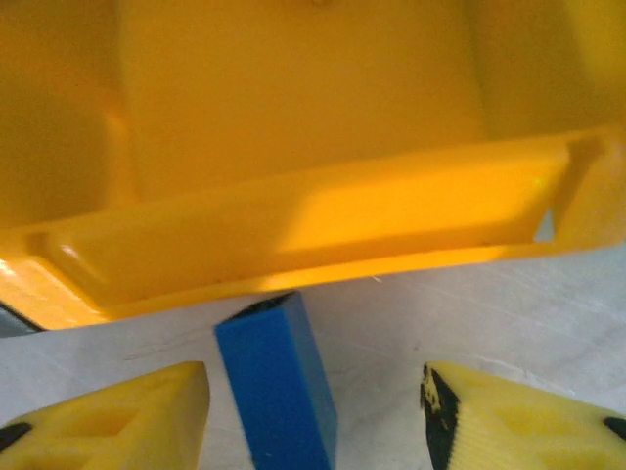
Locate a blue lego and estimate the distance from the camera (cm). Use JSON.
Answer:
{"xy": [276, 393], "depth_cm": 7.4}

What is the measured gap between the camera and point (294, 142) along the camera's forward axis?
10.7 cm

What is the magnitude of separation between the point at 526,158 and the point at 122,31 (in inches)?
4.40

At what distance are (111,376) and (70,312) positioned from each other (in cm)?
4.9

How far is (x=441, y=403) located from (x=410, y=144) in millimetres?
65

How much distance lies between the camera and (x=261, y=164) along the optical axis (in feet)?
0.350

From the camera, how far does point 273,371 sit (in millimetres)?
74

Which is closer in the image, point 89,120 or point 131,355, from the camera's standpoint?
point 89,120

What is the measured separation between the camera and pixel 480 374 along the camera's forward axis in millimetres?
81

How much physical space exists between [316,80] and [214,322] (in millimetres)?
75

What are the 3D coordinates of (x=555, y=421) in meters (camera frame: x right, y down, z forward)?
(0.043, 0.032, 0.067)

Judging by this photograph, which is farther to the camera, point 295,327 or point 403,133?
point 403,133

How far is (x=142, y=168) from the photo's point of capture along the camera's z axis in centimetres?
10.7

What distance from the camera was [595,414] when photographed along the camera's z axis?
64 mm

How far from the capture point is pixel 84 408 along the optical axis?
0.226 feet

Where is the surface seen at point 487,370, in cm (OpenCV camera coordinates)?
(4.9, 3.7, 10.5)

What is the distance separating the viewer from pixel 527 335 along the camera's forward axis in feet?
0.342

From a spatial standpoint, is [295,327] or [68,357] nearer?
[295,327]
